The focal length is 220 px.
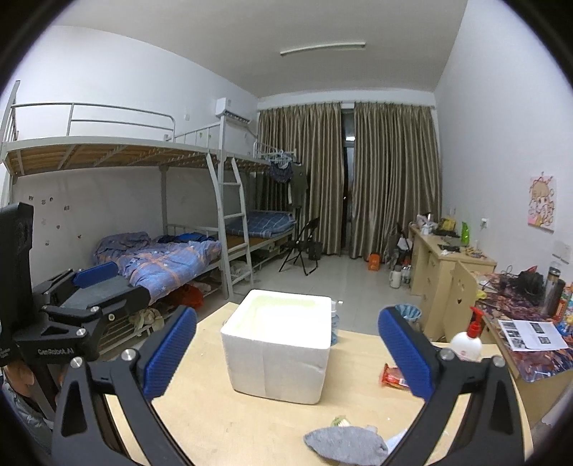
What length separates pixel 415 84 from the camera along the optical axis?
2.391 metres

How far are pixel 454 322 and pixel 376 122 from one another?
10.669 ft

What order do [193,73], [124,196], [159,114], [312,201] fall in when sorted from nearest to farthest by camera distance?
[159,114], [124,196], [193,73], [312,201]

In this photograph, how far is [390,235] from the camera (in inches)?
121.59

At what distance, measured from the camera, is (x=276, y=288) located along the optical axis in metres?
2.481

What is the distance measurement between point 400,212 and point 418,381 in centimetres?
358.1

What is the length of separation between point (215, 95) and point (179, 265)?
9.219 feet

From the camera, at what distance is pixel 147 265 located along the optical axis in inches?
49.44

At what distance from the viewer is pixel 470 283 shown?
69.5cm

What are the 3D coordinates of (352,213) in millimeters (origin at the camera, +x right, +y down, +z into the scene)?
(1077, -511, 3472)

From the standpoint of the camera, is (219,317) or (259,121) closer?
(219,317)

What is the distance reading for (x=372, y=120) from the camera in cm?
297.1

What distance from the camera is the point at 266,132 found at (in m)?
3.766

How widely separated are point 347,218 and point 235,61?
3.185 meters

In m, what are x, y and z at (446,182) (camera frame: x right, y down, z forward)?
(2.327, -0.894, 2.495)

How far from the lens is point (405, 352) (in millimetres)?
76

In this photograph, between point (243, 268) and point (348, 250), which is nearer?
point (243, 268)

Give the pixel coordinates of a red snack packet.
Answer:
(394, 377)

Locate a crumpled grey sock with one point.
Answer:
(346, 445)
